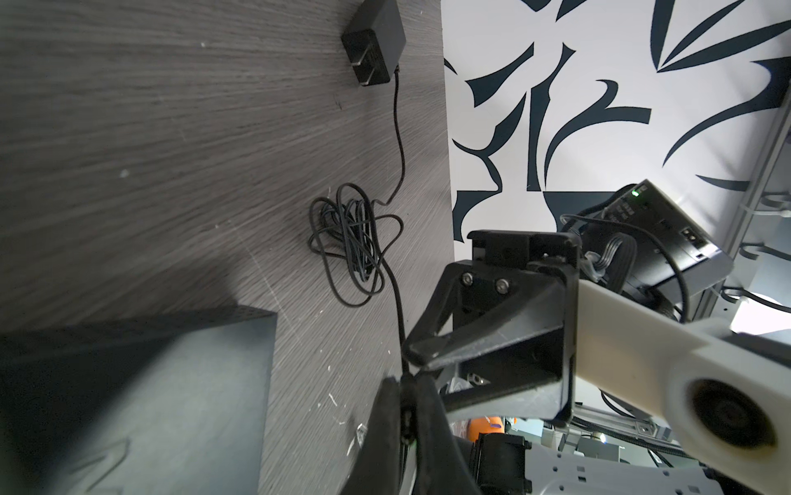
Is the black power adapter at column 375, row 38 left or right of the robot hand? Answer: For the black power adapter at column 375, row 38, it's left.
the depth at the black power adapter at column 375, row 38? Answer: Its depth is about 18.2 centimeters.
